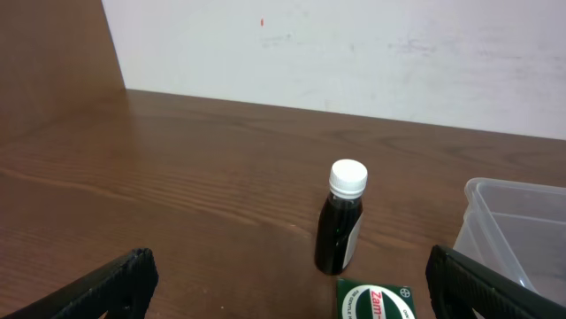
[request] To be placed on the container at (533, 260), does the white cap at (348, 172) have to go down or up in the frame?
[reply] down
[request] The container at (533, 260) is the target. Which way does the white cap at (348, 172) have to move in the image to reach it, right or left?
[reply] right
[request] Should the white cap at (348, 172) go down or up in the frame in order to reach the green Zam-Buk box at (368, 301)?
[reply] down
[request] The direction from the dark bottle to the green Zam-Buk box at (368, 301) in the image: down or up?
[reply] down
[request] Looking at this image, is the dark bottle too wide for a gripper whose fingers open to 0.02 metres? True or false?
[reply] true
